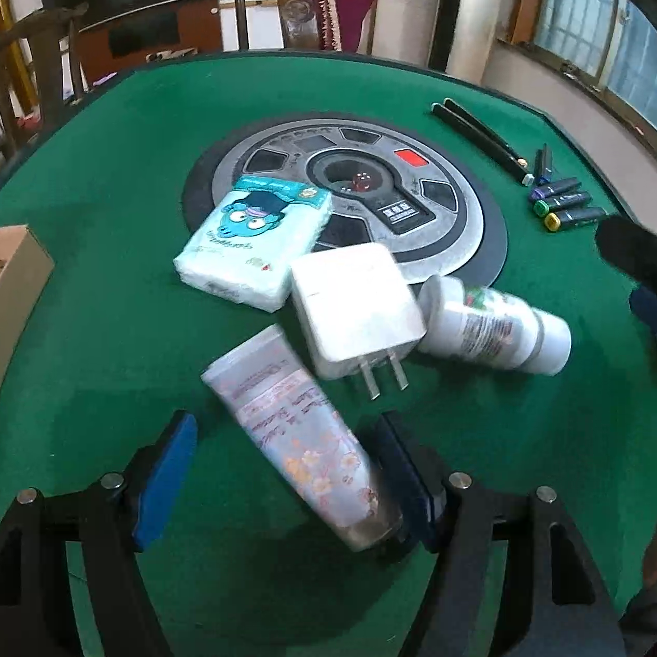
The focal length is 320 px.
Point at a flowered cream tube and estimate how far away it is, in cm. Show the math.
Position in the image: (302, 439)
Opposite edges: (274, 468), (343, 420)
Span in the image = sqrt((343 - 274)**2 + (468 - 420)**2) = 84 px
Physical span ~ 3.0 cm
Distance from the camera = focal length * physical span / span in the image = 320 * 3.0 / 84 = 11.4 cm
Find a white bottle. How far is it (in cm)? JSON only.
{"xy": [494, 324], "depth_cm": 10.7}
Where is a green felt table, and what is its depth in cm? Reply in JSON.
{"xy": [89, 345], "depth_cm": 14.0}
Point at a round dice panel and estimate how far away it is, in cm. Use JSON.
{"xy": [354, 190], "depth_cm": 18.9}
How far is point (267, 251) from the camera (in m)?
0.138
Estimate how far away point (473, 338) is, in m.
0.110
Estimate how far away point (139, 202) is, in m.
0.192
